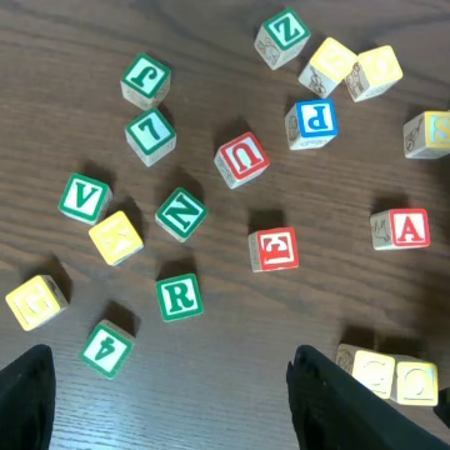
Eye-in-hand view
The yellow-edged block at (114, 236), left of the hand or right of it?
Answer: left
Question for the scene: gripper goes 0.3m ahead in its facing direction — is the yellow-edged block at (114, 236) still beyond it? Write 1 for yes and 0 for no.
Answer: 0
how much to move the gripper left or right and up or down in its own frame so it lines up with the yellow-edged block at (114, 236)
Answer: left 0.040m, down 0.067m
